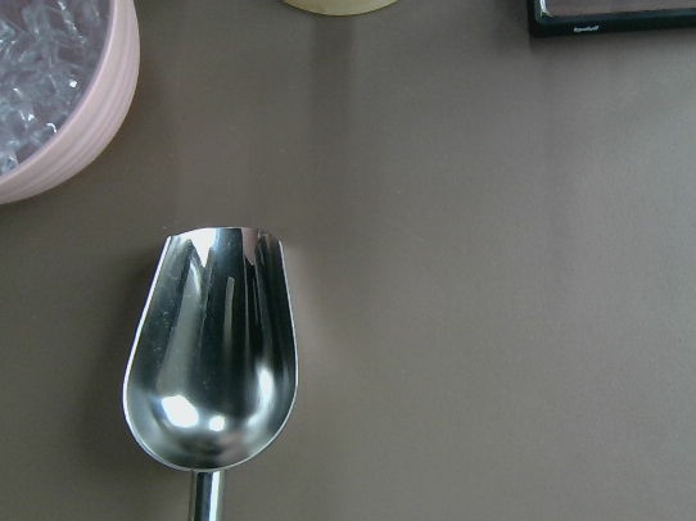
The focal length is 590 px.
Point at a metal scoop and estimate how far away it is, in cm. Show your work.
Position in the image: (212, 353)
Endpoints: (122, 395), (275, 438)
Size in the image = sqrt((275 - 122)^2 + (438 - 395)^2) = 159 px
Actual size ≈ 9.1 cm
Distance = focal length * actual size / size in the image = 590 * 9.1 / 159 = 33.8 cm
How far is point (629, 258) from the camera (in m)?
0.38
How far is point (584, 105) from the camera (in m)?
0.39
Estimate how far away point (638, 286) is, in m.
0.38
